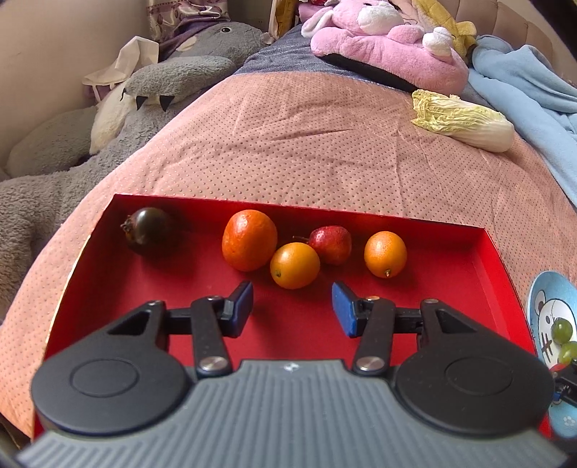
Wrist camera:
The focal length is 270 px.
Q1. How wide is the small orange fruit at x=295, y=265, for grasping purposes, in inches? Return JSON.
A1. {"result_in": 1.3}

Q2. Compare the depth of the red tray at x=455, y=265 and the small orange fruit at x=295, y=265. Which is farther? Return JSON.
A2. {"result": "red tray"}

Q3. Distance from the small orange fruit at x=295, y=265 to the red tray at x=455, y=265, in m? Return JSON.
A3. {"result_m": 0.159}

